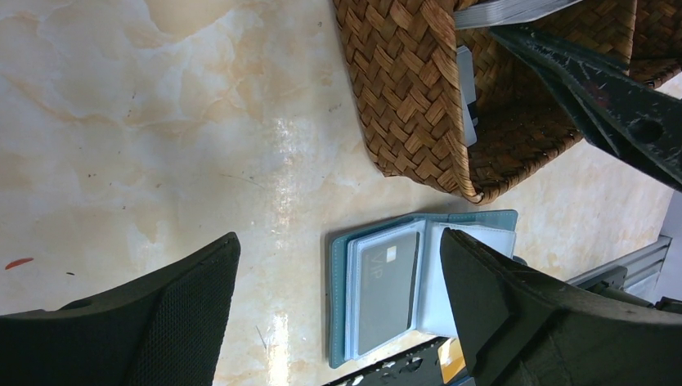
depth of point (214, 343): 115 mm.
point (506, 359) to point (214, 343) dist: 88 mm.
point (168, 145) range from camera: 164 mm.
point (179, 154) depth estimate: 168 mm.
closer: point (554, 87) or point (506, 359): Point (506, 359).
point (616, 238) vs point (432, 103) farther: Point (616, 238).
